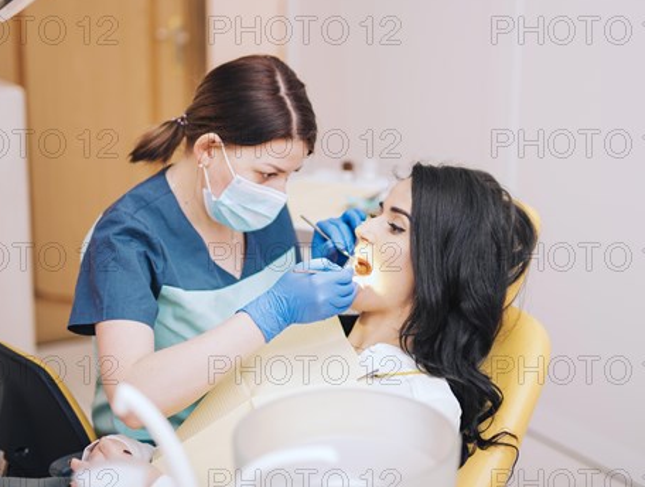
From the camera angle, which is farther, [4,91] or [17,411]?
[4,91]

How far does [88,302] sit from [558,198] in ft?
5.07

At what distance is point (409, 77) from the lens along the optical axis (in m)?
3.15

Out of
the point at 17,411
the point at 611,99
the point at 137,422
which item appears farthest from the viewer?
the point at 611,99

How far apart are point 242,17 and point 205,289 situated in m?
2.07

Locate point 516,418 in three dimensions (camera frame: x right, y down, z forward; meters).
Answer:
(0.30, 0.27, 1.49)

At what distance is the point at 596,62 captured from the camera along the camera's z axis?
99.6 inches

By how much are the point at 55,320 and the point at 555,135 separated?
1.94m

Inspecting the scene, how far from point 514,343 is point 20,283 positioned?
5.71 feet

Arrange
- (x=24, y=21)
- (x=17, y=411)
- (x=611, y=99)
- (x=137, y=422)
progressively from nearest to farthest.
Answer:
(x=137, y=422)
(x=17, y=411)
(x=611, y=99)
(x=24, y=21)

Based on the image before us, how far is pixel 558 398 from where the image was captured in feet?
9.23

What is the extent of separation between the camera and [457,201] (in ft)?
5.46

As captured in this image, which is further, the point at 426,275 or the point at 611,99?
the point at 611,99

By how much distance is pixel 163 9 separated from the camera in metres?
3.47

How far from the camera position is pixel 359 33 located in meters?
3.35

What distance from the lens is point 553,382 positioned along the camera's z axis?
282 cm

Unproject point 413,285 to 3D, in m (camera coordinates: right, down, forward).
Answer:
(0.16, 0.07, 1.68)

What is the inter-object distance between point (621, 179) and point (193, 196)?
125 centimetres

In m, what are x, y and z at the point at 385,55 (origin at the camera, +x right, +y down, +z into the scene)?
(0.21, -0.63, 3.24)

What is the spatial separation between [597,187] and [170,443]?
6.19 feet

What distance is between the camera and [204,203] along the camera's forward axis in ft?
5.81

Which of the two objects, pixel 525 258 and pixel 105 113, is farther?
pixel 105 113

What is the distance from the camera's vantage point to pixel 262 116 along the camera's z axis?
1.69 meters
